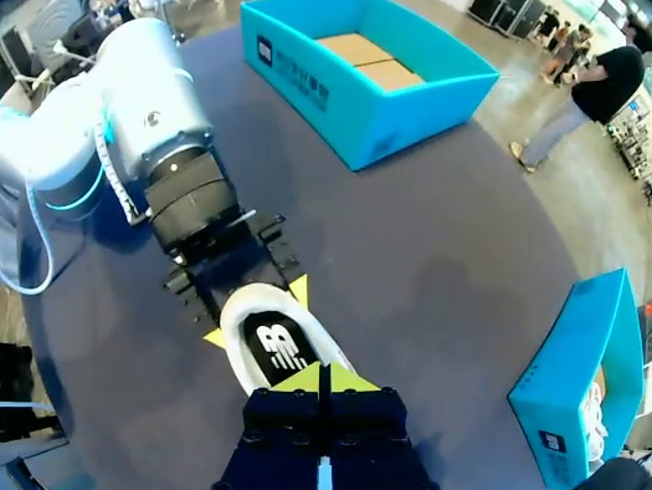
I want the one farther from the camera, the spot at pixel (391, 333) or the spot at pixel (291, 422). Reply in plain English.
The spot at pixel (391, 333) lies farther out.
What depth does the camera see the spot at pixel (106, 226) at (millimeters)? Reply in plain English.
Maybe 292 millimeters.
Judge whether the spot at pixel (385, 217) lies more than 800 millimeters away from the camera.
no
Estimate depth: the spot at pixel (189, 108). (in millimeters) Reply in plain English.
Maybe 187 millimeters.
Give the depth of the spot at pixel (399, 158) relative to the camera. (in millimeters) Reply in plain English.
I'd estimate 375 millimeters.
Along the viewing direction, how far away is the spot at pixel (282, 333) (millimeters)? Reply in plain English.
About 237 millimeters from the camera.
